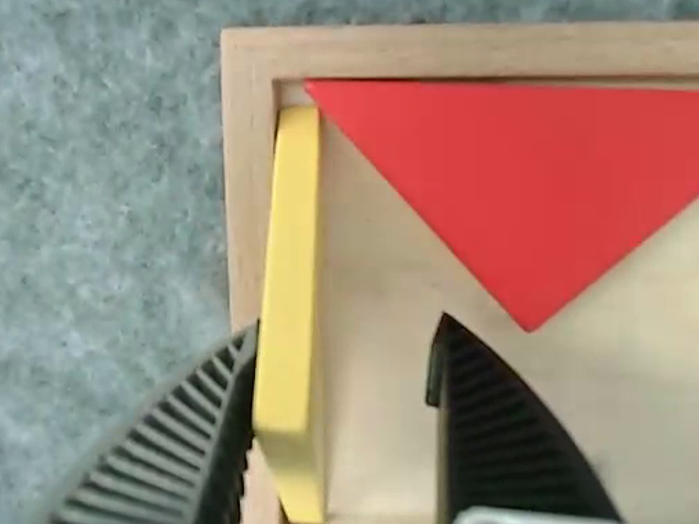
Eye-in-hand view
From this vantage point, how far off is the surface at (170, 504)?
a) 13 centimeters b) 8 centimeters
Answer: b
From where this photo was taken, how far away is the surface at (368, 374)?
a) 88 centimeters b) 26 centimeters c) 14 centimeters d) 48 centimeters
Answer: c
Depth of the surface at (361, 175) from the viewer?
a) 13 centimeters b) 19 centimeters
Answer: a
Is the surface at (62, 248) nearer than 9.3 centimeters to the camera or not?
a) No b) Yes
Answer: a
